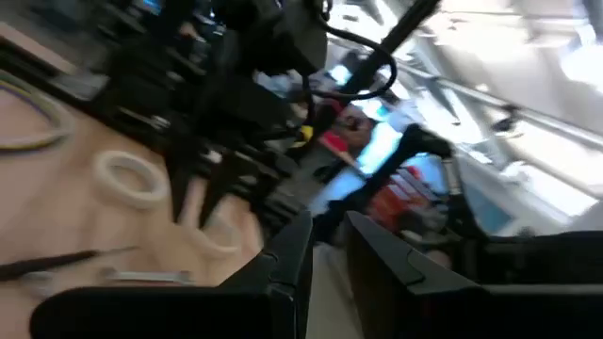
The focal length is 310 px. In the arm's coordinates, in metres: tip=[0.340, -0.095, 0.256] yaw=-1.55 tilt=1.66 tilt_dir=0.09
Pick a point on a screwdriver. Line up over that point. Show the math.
Screwdriver: at (17, 268)
Going straight down, the gripper lands: below the picture
Error right in the picture ≈ -0.146 m
Error up in the picture ≈ 0.143 m
Picture right, in the arm's axes = (cos(yaw), sin(yaw)) = (cos(-1.55), sin(-1.55)) = (0.021, -1.000)
Picture up, in the arm's axes = (-sin(yaw), cos(yaw)) = (1.000, 0.021)
Move = error right × picture right + error up × picture up = -0.146 × (0.021, -1.000) + 0.143 × (1.000, 0.021) = (0.140, 0.149) m
New position = tip + move = (0.340, -0.095) + (0.140, 0.149) = (0.480, 0.054) m
Distance to move = √(0.140² + 0.149²) = 0.204 m
Lined up before the move (within 0.02 m)? 0.204 ≥ 0.02, so no
